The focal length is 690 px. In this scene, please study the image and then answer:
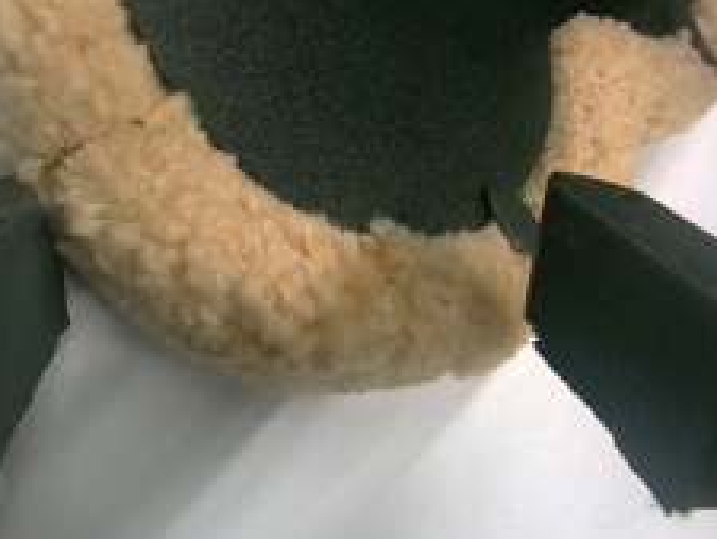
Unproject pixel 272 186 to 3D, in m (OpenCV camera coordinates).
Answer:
(-0.012, -0.012, 0.096)

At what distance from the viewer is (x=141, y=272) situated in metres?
0.086

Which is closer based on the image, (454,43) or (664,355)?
(664,355)

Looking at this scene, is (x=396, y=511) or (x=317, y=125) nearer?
(x=317, y=125)

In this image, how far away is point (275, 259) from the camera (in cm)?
9.2

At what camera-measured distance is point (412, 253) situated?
0.107 meters

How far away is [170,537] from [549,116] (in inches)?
4.03

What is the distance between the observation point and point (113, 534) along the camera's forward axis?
0.097 meters

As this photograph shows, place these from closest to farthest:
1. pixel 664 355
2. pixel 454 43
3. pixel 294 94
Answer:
1. pixel 664 355
2. pixel 294 94
3. pixel 454 43

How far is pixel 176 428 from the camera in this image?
4.20 inches

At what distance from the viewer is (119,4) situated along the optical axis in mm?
88

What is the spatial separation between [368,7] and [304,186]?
1.46 inches

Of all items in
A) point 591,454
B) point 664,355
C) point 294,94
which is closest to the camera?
point 664,355

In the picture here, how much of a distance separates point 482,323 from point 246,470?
0.044 metres

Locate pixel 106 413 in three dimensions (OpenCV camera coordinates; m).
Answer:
(-0.038, 0.022, 0.100)

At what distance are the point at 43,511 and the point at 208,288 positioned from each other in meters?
0.040

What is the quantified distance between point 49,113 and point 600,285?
7.2 cm

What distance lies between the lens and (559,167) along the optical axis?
136 millimetres

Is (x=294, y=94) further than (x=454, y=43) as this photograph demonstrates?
No

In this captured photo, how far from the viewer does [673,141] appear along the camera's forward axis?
0.221 meters

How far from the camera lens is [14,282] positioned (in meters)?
0.073

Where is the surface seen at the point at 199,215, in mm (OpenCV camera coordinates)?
(-21, -7, 87)

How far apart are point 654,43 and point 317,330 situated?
0.114 m
